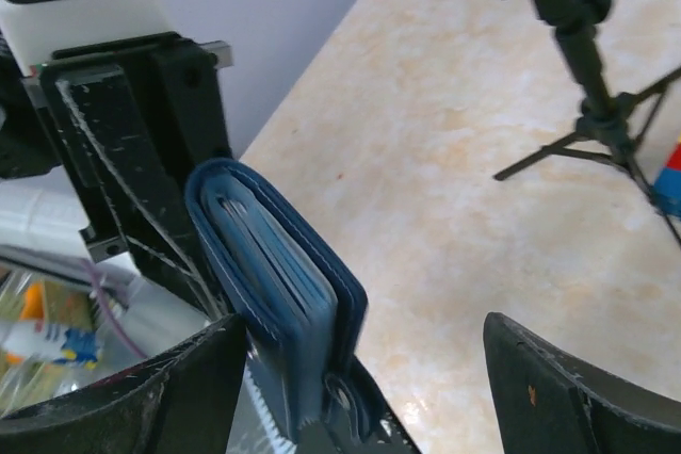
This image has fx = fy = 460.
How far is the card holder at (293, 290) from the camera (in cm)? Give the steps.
Real size ≈ 3.5 cm
Edge pixels: (244, 317), (352, 275)
Size in pixels = sqrt((352 - 244)^2 + (317 - 275)^2) = 116 px
Depth = focal length * real size / size in pixels = 460 * 3.5 / 116 = 13.9 cm
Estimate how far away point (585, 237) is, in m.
0.358
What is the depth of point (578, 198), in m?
0.371
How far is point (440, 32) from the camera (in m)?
0.546
